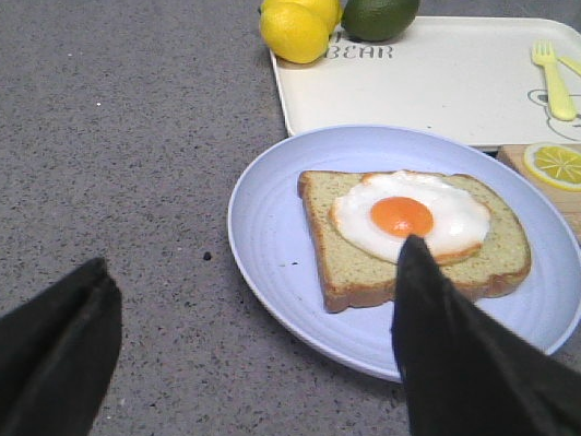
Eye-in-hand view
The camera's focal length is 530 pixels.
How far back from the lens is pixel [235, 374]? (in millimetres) 302 mm
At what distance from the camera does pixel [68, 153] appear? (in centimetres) 42.8 cm
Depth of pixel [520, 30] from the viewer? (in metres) 0.664 m
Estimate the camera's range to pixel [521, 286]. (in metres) 0.358 m
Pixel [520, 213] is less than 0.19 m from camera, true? no
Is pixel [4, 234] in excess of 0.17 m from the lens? yes
